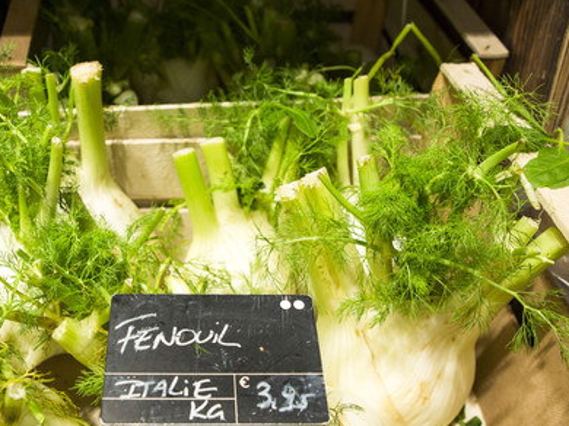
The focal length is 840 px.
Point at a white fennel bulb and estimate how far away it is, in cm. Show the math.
Position in the image: (219, 229)
Edges: (202, 143), (235, 292)
Size in the image = sqrt((235 - 202)^2 + (292 - 143)^2) = 153 px
Actual size ≈ 12.0 cm
Distance = focal length * actual size / size in the image = 840 * 12.0 / 153 = 65.9 cm
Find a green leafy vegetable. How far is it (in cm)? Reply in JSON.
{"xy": [555, 167], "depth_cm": 58.6}
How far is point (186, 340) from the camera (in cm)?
53.1
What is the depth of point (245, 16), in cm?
87.7
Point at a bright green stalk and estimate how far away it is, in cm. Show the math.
Position in the image: (97, 153)
Edges: (79, 63), (118, 234)
Size in the image = sqrt((118 - 79)^2 + (234 - 63)^2) = 175 px
Actual size ≈ 14.5 cm
Distance = focal length * actual size / size in the image = 840 * 14.5 / 175 = 69.6 cm
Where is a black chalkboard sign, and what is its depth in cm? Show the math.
Position in the image: (212, 362)
Edges: (107, 359), (320, 362)
Size in the image = sqrt((320 - 107)^2 + (362 - 359)^2) = 213 px
Actual size ≈ 13.3 cm
Distance = focal length * actual size / size in the image = 840 * 13.3 / 213 = 52.5 cm
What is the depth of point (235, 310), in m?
0.546
